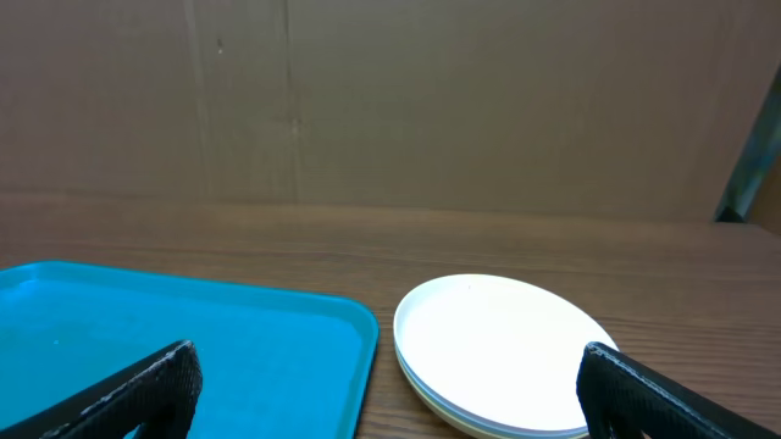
| the light blue plate located at <286, 342> from gripper fingertips | 11 inches. |
